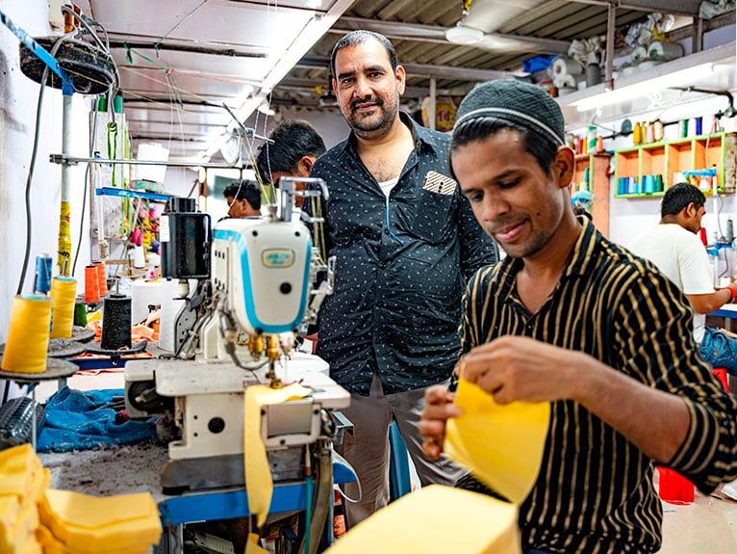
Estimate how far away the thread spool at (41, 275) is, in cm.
138.4
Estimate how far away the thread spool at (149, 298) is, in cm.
290.2
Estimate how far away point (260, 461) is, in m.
1.340
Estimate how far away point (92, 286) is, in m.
2.818
